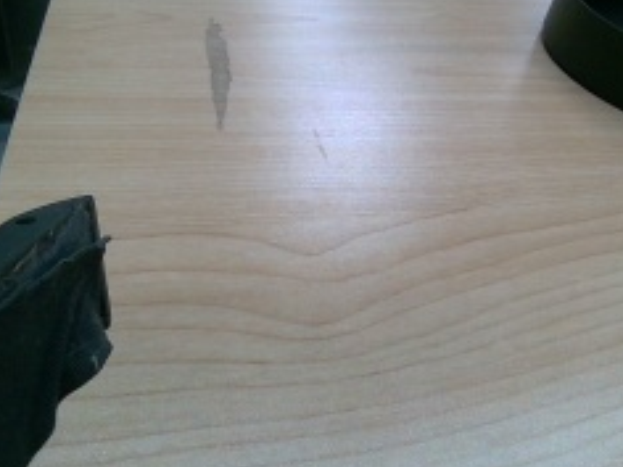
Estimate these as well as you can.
Query: Report the depth value at point 370,180. (Unit: cm) No need to be exact.
Result: Roughly 20 centimetres from the viewpoint.
Query: Report the depth value at point 254,186. (Unit: cm) No need to be exact.
Result: Roughly 19 centimetres from the viewpoint.
Query: Report the depth value at point 223,178. (Unit: cm) No need to be exact.
Result: Roughly 19 centimetres from the viewpoint.
Query: Report the depth value at point 487,291. (Unit: cm) No need to be exact.
Result: Roughly 17 centimetres from the viewpoint.
Query: Report the depth value at point 220,257. (Unit: cm) No need to be exact.
Result: Roughly 17 centimetres from the viewpoint.
